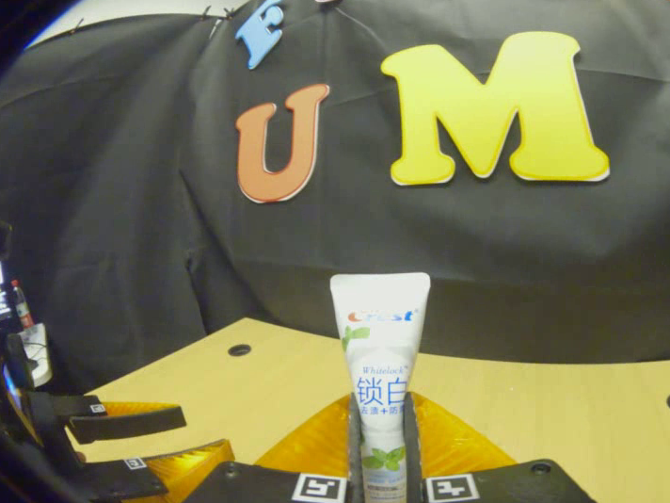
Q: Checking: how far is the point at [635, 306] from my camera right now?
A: 28.6 centimeters
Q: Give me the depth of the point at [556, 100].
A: 31.7 centimeters
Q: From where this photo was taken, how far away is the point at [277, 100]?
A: 72.2 centimeters
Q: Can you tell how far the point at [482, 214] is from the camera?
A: 44.0 centimeters
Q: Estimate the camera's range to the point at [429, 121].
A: 47.8 centimeters
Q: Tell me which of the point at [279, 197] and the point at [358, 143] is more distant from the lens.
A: the point at [279, 197]
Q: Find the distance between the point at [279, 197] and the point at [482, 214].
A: 48.0 centimeters
